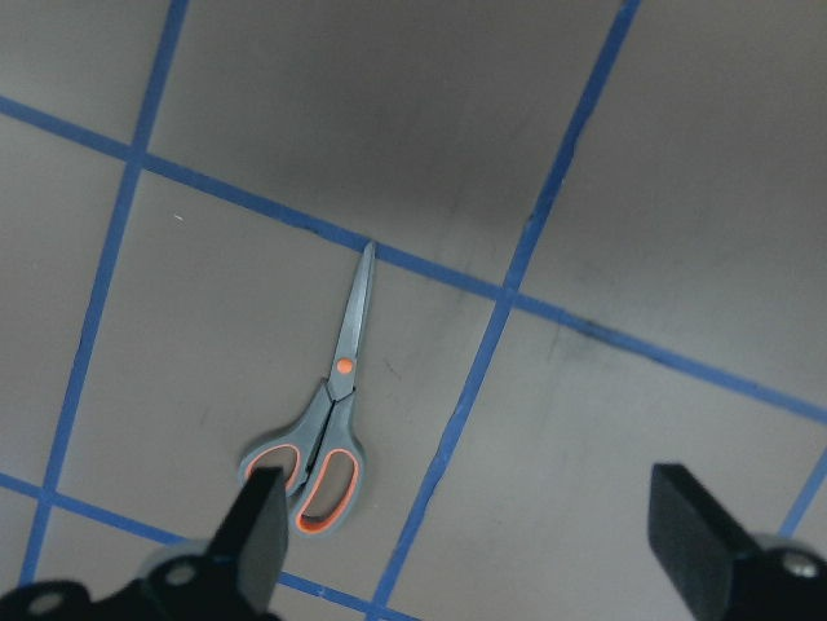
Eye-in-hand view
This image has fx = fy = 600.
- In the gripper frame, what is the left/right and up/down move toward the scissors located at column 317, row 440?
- left by 7.8 centimeters; down by 5.1 centimeters
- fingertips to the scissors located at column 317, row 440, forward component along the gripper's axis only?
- 22.7 centimeters
